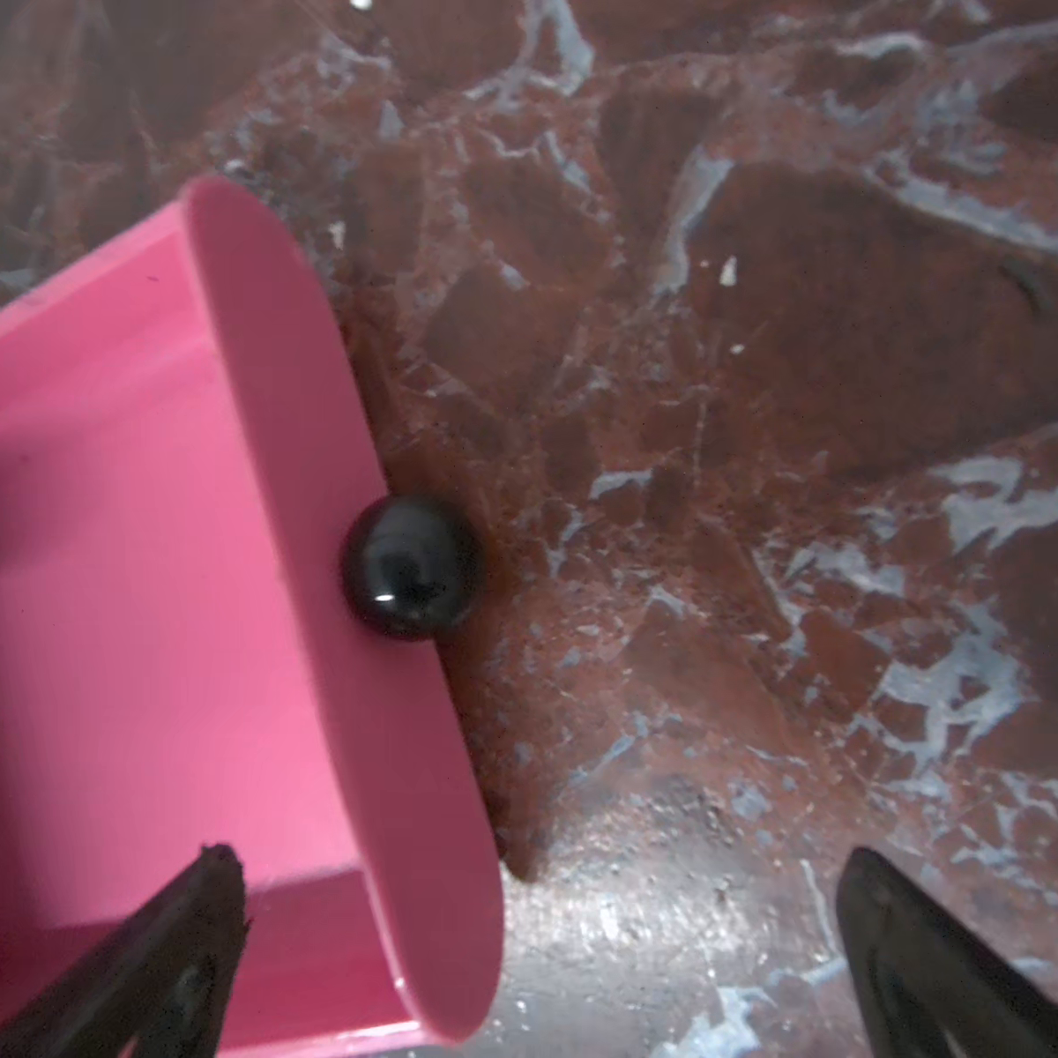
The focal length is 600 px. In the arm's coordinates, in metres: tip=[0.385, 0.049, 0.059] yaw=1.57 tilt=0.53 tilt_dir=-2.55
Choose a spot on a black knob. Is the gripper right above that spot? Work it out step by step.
Black knob: pixel (409, 553)
Where the gripper would land: (605, 752)
Gap right in the image ≈ -0.033 m
Gap up in the image ≈ 0.046 m
Image right, in the arm's axes = (cos(yaw), sin(yaw)) = (cos(1.57), sin(1.57)) = (0.001, 1.000)
Image up, in the arm's axes = (-sin(yaw), cos(yaw)) = (-1.000, 0.001)
Move = gap right · image right + gap up · image up = -0.033 · (0.001, 1.000) + 0.046 · (-1.000, 0.001) = (-0.046, -0.033) m
Goal = tip + move = (0.385, 0.049) + (-0.046, -0.033) = (0.339, 0.016) m
Distance to move = √((-0.046)² + (-0.033)²) = 0.057 m
Lined up (within 0.02 m)? 0.057 ≥ 0.02, so no
